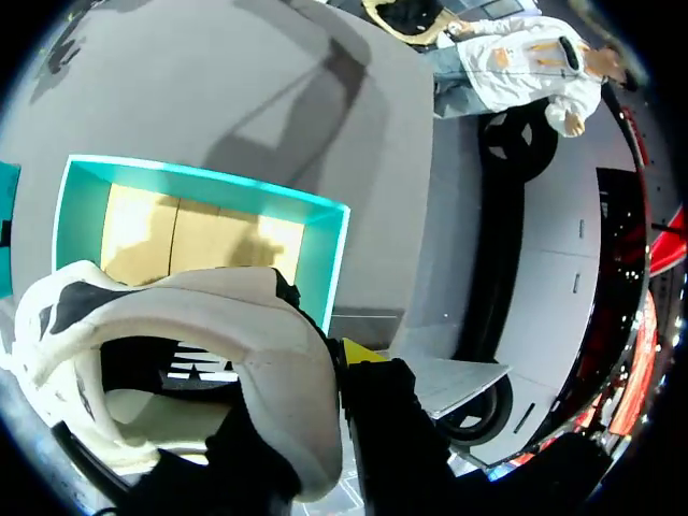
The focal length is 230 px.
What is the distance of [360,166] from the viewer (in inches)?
16.57

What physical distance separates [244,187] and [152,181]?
14.1cm

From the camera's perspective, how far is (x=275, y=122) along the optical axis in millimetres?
339

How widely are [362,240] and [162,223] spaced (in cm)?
36.0

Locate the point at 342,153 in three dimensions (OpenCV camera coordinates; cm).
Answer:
(1.1, -19.7, 40.1)

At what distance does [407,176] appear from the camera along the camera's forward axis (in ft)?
1.57

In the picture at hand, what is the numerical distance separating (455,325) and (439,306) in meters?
0.39

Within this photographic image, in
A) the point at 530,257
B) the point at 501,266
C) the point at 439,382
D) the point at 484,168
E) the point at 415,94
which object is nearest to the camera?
the point at 439,382

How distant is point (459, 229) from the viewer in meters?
1.77

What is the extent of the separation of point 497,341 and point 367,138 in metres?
2.04

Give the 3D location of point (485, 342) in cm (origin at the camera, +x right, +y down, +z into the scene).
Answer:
(138.3, 79.2, 167.5)

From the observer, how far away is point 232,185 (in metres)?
0.21

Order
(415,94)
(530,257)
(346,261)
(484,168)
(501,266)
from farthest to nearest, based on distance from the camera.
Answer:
1. (484,168)
2. (501,266)
3. (530,257)
4. (415,94)
5. (346,261)

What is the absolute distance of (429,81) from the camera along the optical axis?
0.49 meters

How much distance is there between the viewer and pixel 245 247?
0.34m

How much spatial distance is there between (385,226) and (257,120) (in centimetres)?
32.2

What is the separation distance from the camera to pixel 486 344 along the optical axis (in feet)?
5.44

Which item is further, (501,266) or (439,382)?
(501,266)

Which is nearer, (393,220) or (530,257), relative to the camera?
(393,220)

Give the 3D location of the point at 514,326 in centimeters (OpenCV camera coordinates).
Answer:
(151.0, 58.7, 142.8)

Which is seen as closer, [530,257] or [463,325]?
[530,257]

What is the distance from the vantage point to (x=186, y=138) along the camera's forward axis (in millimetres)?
275

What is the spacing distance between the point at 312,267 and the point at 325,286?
53 mm
